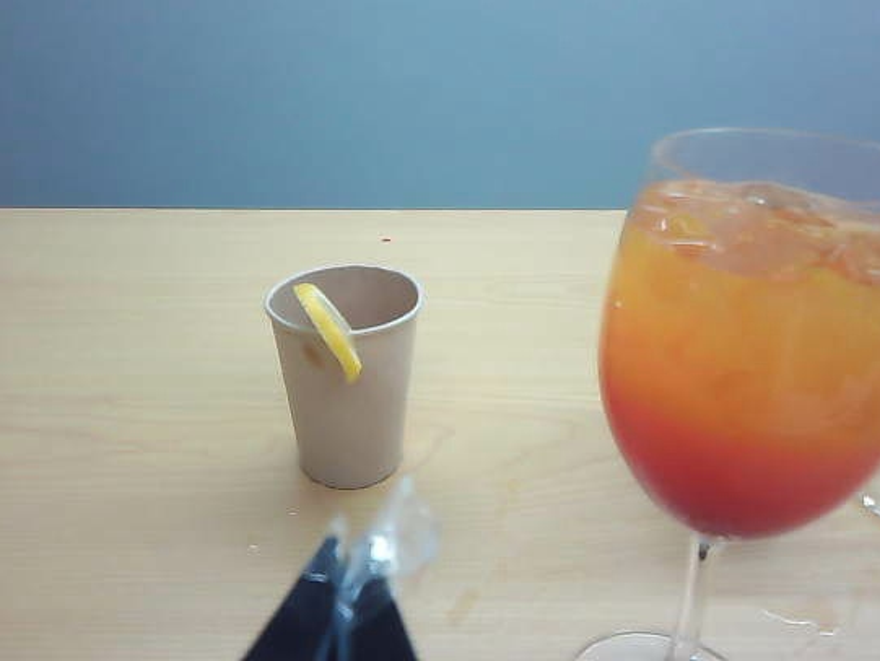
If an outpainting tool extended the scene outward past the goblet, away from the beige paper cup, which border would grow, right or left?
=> right
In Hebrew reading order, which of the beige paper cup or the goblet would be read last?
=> the beige paper cup
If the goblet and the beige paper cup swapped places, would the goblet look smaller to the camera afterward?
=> yes
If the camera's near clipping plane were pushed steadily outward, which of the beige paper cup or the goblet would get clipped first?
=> the goblet
